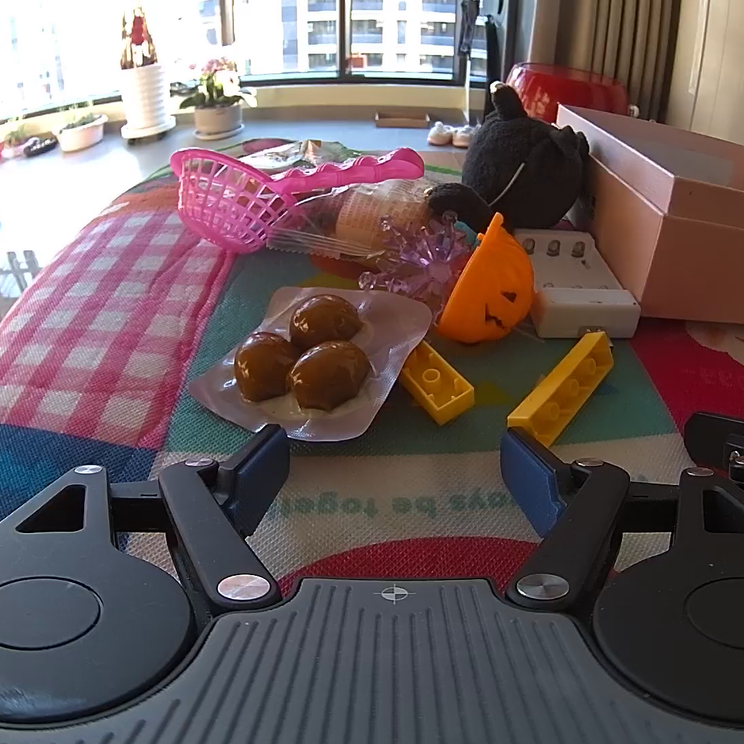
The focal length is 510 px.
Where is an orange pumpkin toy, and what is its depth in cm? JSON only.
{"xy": [491, 296], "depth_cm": 19.5}
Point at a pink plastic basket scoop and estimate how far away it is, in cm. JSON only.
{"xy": [230, 205], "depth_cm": 24.3}
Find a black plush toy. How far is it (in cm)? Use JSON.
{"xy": [521, 168], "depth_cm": 24.5}
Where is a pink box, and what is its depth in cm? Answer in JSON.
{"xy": [709, 229], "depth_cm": 19.3}
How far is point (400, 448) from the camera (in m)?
0.166
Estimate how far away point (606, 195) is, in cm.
24.9
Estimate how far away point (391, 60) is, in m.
2.578
